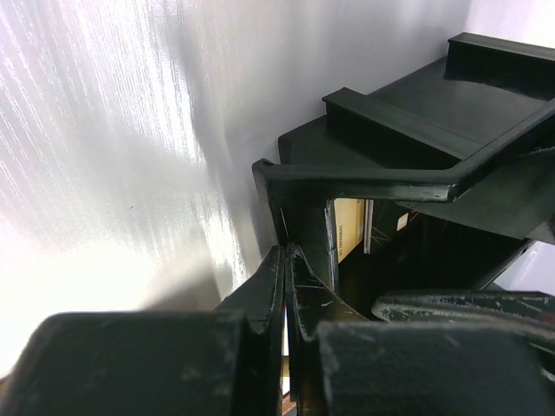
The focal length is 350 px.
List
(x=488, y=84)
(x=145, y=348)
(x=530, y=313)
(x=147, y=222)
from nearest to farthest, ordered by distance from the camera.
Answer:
(x=145, y=348), (x=530, y=313), (x=147, y=222), (x=488, y=84)

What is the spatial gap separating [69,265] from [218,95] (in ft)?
0.276

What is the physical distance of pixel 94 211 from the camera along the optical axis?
124 millimetres

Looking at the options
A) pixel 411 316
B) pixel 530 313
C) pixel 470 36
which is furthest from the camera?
pixel 470 36

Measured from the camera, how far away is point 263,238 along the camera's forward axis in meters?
0.185

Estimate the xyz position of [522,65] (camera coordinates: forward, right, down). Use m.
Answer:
(0.164, 0.118, -0.069)

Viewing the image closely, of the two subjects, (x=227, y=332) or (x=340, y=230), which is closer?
(x=227, y=332)

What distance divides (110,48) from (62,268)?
8.0 centimetres

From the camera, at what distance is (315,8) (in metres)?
0.134

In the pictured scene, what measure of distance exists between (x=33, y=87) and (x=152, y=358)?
0.098m

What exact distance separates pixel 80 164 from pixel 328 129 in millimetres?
98

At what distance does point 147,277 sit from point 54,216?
0.049 metres

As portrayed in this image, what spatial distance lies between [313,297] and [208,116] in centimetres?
8.0

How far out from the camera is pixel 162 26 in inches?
4.22

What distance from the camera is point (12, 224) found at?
0.111 meters

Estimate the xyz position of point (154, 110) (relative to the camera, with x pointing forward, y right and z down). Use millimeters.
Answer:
(119, -42, -33)

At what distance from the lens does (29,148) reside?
4.07 inches

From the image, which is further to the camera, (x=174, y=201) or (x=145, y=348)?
(x=174, y=201)

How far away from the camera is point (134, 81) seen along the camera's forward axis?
11.1 centimetres

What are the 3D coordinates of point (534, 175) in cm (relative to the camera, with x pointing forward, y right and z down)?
(13.4, 10.2, -1.3)

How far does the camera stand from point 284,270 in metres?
0.110

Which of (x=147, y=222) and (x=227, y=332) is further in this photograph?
(x=147, y=222)

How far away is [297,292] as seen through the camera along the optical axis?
0.298 feet
